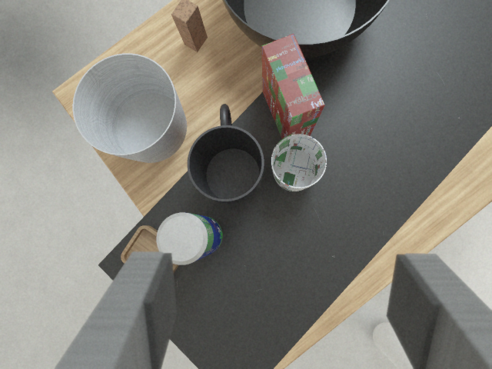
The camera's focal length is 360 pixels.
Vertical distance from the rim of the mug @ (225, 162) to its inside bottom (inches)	3.7
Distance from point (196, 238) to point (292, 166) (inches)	7.6
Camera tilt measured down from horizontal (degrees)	82
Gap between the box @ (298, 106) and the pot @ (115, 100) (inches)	4.2
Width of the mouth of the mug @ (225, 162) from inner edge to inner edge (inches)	3.2
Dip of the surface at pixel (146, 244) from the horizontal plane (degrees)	0
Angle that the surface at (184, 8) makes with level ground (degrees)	0
